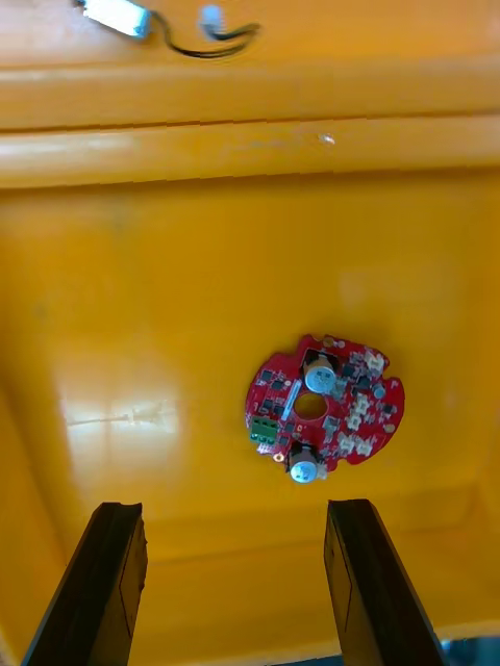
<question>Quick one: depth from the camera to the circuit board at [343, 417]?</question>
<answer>about 0.239 m</answer>
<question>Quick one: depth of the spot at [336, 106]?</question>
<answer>about 0.120 m</answer>
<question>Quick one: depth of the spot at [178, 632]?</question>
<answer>about 0.259 m</answer>
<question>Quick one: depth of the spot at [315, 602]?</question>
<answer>about 0.274 m</answer>
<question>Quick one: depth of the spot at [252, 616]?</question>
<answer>about 0.266 m</answer>
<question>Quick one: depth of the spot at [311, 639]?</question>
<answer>about 0.255 m</answer>
